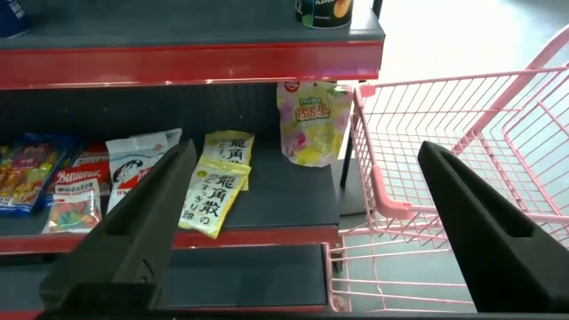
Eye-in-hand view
**Question:** From the camera, how far is the point at <301, 104> (millimetres)? Reply in plain English.
**Answer:** Looks like 669 mm.

**Question:** Depth order question: does the point at <531, 41> come after the point at <342, 171> going away from the camera?
**Answer:** yes

**Question:** Can you estimate how far the point at <51, 20> is from the point at <118, 76> (millimetres)? Reply in plain English.
**Answer:** Best guess: 113 mm.

**Question:** Work out how far the point at <505, 47> is from the camera's viewpoint. Give it in millimetres. Reply in plain English.
**Answer:** Maybe 2251 mm.

**Question:** Compute the depth of the point at <118, 76> in camera coordinates. Give it in millimetres. Reply in plain English.
**Answer:** Estimated at 325 mm.

**Question:** What's the distance to the point at <14, 180> from the camera position (millimetres)? Reply in plain English.
**Answer:** That's 698 mm.

